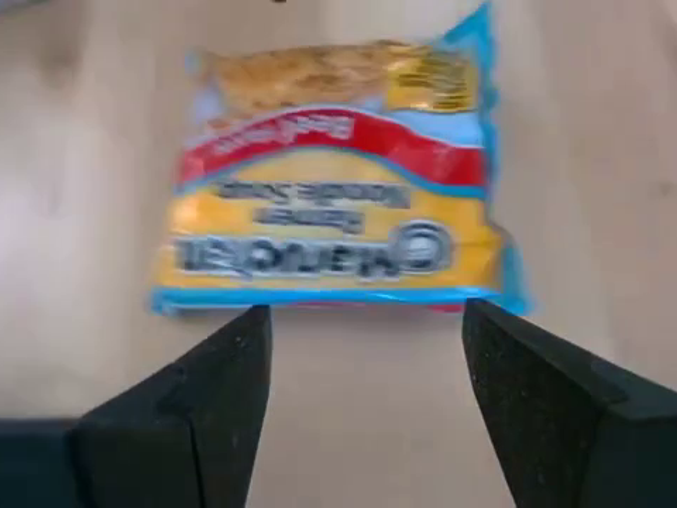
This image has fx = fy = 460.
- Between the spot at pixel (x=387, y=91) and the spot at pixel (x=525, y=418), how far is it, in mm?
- 131 mm
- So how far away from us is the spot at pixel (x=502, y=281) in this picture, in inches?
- 6.3 in
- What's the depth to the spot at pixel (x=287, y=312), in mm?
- 182 mm
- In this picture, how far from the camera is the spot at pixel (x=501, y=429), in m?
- 0.089 m
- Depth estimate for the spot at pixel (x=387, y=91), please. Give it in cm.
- 17.5 cm
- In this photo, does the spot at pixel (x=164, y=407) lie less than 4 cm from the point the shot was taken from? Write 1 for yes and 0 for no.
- 0
